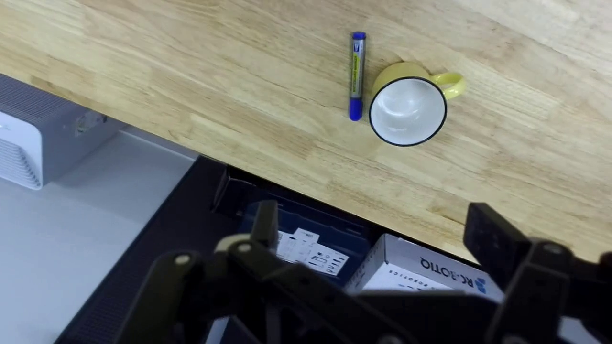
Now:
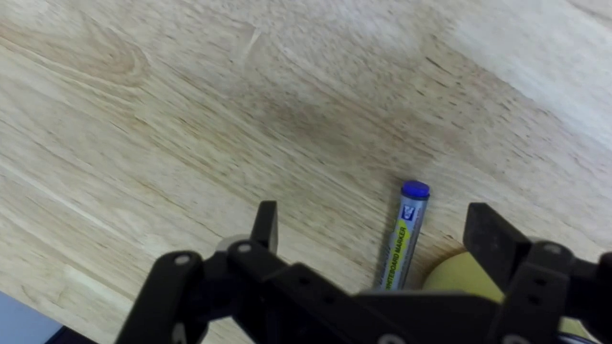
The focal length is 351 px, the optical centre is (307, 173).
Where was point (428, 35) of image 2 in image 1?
out of view
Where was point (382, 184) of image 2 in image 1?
[344, 36]
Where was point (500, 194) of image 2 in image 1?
[402, 31]
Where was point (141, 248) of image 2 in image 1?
[228, 95]
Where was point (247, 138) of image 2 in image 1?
[274, 23]
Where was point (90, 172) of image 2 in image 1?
[197, 57]
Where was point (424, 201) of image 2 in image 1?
[364, 40]
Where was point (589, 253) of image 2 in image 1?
[450, 56]
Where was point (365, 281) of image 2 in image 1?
[345, 92]
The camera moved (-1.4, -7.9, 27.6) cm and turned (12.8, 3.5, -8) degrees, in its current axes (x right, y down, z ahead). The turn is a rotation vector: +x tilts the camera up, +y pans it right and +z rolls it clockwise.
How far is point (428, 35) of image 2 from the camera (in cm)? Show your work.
In image 1: out of view, so can't triangulate
Depth by eye ≈ 20.9 cm
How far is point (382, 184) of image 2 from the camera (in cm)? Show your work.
In image 1: (344, 36)
Lens distortion: small
Corrected for the turn = (344, 36) rotated by (-12.8, -3.5, 8) degrees = (333, 125)
Disparity in y = 125 − 184 = -59 px
Pixels from centre = 125 − 173 = -48 px
Depth = (focal length × move down − pixels from centre × move ahead) / disparity = (351 × (-7.9) − (-48) × 27.6) / (-59) = (-2772.9 − (-1324.8)) / (-59) = -1448.1 / (-59) = 24.5 cm
